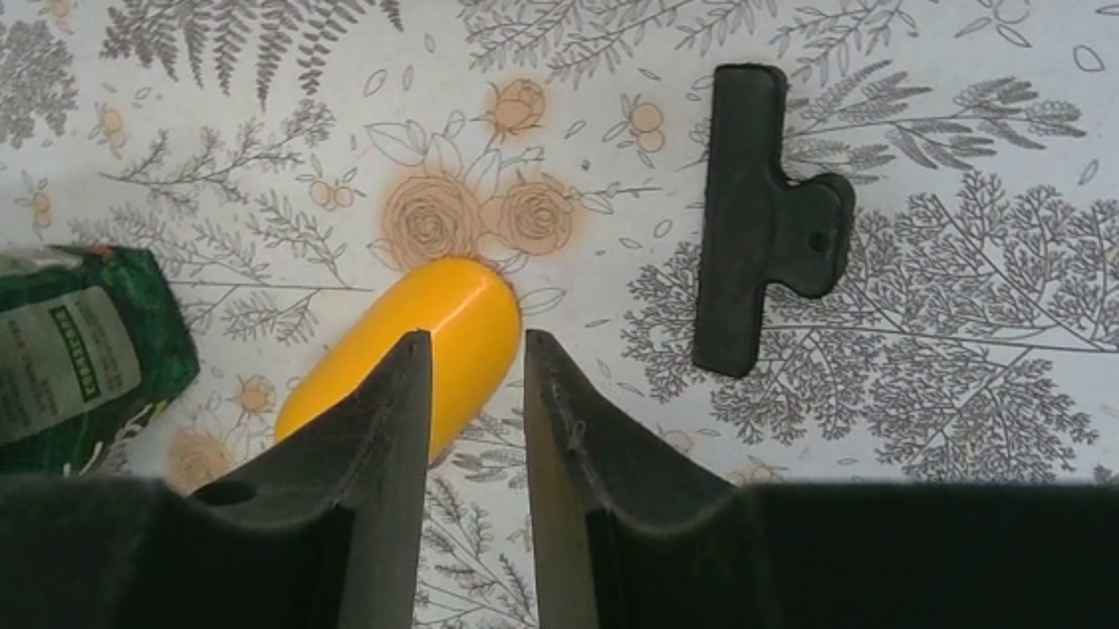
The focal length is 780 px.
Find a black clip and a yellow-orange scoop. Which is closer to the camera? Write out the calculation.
Black clip: at (772, 229), depth ≈ 24.0 cm
Yellow-orange scoop: at (455, 298), depth ≈ 28.2 cm
Comparison: 24.0 < 28.2
Answer: black clip
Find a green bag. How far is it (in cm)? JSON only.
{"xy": [62, 346], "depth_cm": 28.9}
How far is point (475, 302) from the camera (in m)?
0.281
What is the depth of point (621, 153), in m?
0.263
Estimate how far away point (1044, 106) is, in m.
0.220
